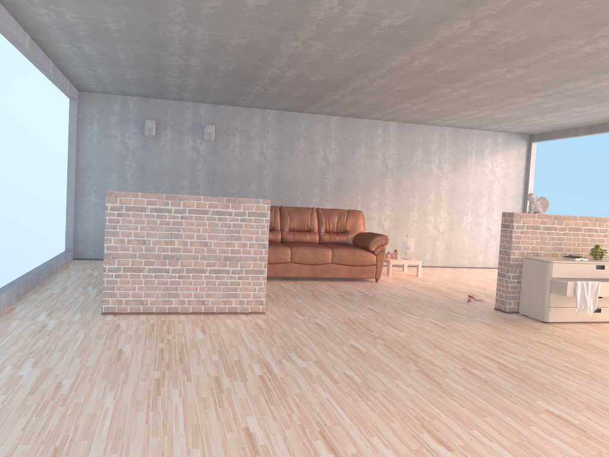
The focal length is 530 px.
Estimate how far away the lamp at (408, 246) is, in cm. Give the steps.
Edge pixels: (409, 236), (407, 258)
Actual size ≈ 34.5 cm
Size in the image = sqrt((409 - 407)^2 + (258 - 236)^2) = 22 px
Depth = focal length * actual size / size in the image = 530 * 34.5 / 22 = 831.1 cm
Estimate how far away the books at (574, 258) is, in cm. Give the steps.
Edge pixels: (563, 256), (588, 259)
Actual size ≈ 25.0 cm
Size in the image = sqrt((588 - 563)^2 + (259 - 256)^2) = 25 px
Depth = focal length * actual size / size in the image = 530 * 25.0 / 25 = 530.0 cm
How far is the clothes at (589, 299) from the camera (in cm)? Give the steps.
Edge pixels: (590, 281), (590, 316)
Actual size ≈ 33.4 cm
Size in the image = 316 - 281 = 35 px
Depth = focal length * actual size / size in the image = 530 * 33.4 / 35 = 505.8 cm
